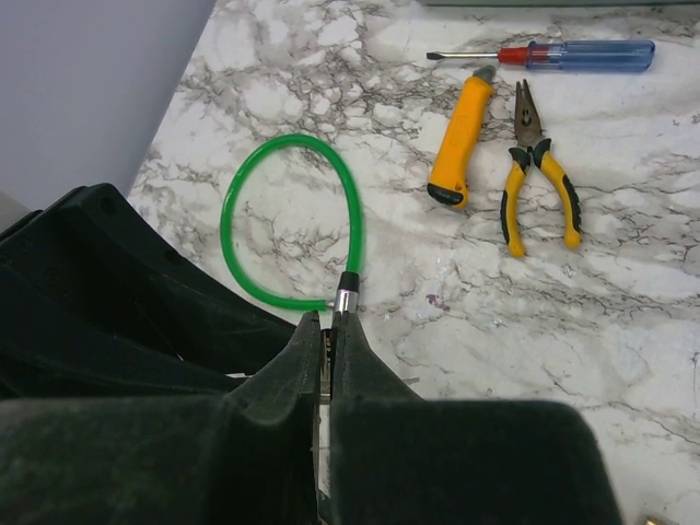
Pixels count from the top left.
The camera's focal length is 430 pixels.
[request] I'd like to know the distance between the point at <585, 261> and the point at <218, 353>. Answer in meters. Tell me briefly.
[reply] 0.284 m or so.
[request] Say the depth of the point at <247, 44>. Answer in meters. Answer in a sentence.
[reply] It's roughly 0.594 m from the lens.
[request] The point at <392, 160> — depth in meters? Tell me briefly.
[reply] Maybe 0.440 m.
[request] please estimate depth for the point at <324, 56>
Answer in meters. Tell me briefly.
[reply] 0.517 m.
